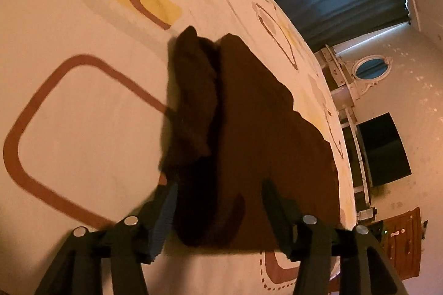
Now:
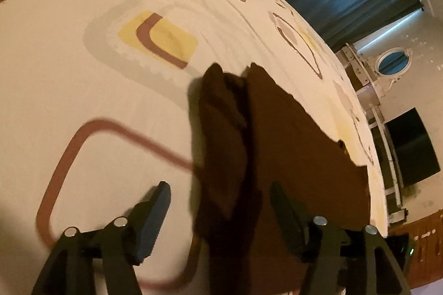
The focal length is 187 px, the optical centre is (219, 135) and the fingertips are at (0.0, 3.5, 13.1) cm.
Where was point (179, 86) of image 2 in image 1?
[161, 42]
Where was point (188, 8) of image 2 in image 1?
out of view
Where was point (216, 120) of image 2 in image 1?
[189, 71]
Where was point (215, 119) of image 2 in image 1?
[188, 70]
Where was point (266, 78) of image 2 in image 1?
[241, 45]
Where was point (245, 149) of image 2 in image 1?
[215, 94]
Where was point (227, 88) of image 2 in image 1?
[201, 48]
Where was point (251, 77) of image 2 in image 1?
[226, 42]
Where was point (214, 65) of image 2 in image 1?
[189, 27]
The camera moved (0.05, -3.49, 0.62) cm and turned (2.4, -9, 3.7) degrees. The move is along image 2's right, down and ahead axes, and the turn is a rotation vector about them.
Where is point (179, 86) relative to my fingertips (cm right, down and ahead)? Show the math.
In image 1: (161, 42)
Lens distortion: too large to triangulate
Depth ~ 16.0 cm
Right of the camera ~ -3.5 cm
Down from the camera ~ -4.4 cm
Offset = (right, down, depth) - fingertips = (-3.5, -4.4, 16.0) - (0.0, 3.5, 13.1) = (-3.5, -7.9, 2.9) cm
Is that point where the fingertips would close? no
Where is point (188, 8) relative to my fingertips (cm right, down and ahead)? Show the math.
In image 1: out of view, so can't triangulate
Depth ~ 22.9 cm
Right of the camera ~ -4.6 cm
Down from the camera ~ -19.0 cm
Offset = (right, down, depth) - fingertips = (-4.6, -19.0, 22.9) - (0.0, 3.5, 13.1) = (-4.6, -22.5, 9.8) cm
Is that point where the fingertips would close? no
